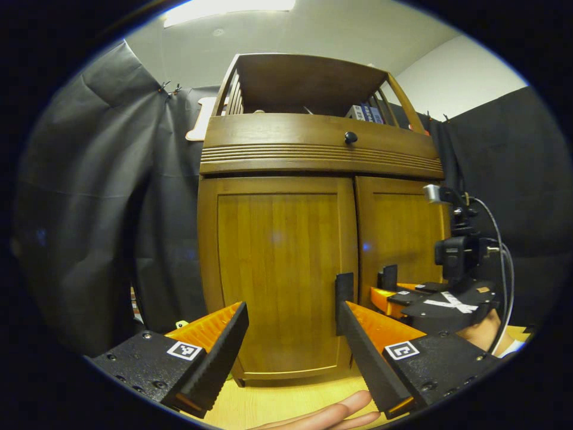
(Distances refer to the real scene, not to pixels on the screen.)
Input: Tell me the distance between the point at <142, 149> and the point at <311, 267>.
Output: 73.0 centimeters
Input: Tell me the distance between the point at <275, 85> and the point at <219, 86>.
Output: 36.6 centimeters
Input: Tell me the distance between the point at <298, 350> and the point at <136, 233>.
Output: 63.8 centimeters
